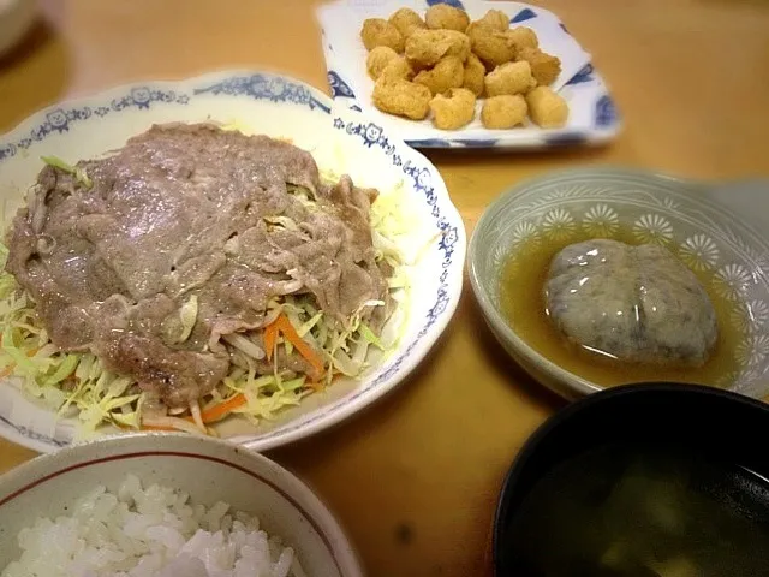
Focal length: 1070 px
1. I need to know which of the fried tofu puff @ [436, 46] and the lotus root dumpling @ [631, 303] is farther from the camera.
the fried tofu puff
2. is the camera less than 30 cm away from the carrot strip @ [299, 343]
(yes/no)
no
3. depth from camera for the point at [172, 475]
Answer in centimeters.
35.7 cm
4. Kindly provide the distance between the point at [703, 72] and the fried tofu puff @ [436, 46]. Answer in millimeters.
151 mm
